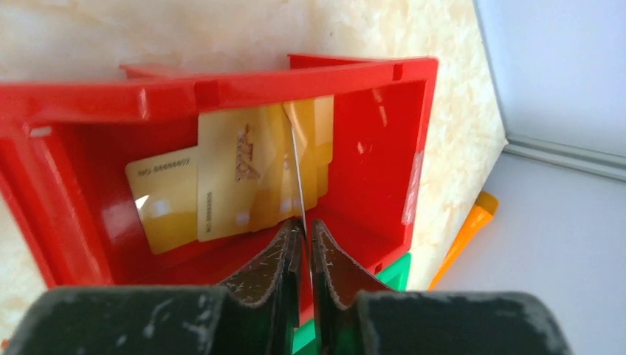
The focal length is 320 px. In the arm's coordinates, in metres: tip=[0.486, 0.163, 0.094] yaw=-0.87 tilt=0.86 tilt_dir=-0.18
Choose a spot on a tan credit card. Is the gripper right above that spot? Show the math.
Tan credit card: at (162, 175)
Going straight down, the gripper lands at: (243, 189)
Error right in the picture: about -0.043 m
Error up in the picture: about 0.019 m
Picture right, in the arm's axes = (cos(yaw), sin(yaw)) = (cos(-0.87), sin(-0.87)) = (0.645, -0.764)
Picture up, in the arm's axes = (-sin(yaw), cos(yaw)) = (0.764, 0.645)
Move = error right * picture right + error up * picture up = -0.043 * (0.645, -0.764) + 0.019 * (0.764, 0.645) = (-0.013, 0.045) m
Goal = tip + move = (0.486, 0.163) + (-0.013, 0.045) = (0.473, 0.208) m
Length of the move = sqrt((-0.013)^2 + 0.045^2) = 0.047 m
Lined up (within 0.02 m)? 0.047 >= 0.02, so no
